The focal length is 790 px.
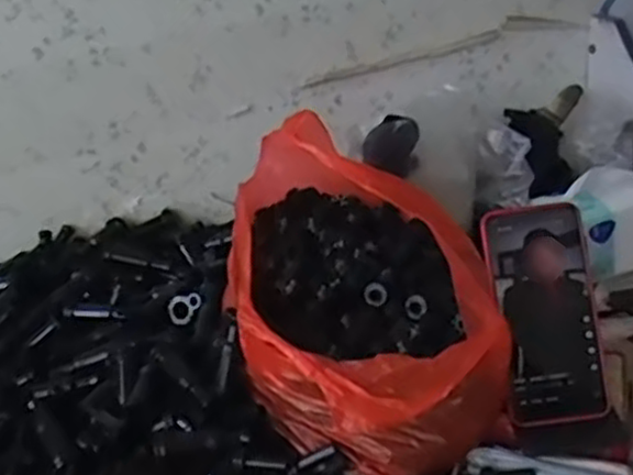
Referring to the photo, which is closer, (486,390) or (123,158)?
(486,390)

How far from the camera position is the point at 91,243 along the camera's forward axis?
79.8 cm

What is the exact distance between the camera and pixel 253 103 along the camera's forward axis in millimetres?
852

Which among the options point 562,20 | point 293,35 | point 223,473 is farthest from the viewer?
point 562,20

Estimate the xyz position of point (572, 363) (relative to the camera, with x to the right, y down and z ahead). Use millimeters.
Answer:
(194, 96, 595)

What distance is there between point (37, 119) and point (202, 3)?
0.653 ft

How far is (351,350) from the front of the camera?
0.591 metres

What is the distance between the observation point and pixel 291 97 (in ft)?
2.845

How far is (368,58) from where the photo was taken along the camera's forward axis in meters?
0.886

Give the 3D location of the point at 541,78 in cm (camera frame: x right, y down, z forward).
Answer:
(27.9, -19.7, 96.7)

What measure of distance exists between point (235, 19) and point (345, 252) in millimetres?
309

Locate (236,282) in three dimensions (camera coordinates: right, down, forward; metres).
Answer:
(-0.062, 0.035, 0.623)

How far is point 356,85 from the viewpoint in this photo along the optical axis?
89.1cm

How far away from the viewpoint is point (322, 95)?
0.881 metres

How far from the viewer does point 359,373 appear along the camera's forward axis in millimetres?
547

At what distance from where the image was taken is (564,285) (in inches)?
23.67

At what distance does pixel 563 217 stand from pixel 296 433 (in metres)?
0.261

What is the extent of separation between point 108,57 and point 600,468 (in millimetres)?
581

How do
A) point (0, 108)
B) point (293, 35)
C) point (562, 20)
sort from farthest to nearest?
point (562, 20)
point (293, 35)
point (0, 108)

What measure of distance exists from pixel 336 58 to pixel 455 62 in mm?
152

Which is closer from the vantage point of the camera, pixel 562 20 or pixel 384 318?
pixel 384 318

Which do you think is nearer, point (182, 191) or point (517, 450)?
point (517, 450)

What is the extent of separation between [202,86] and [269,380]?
1.208 feet
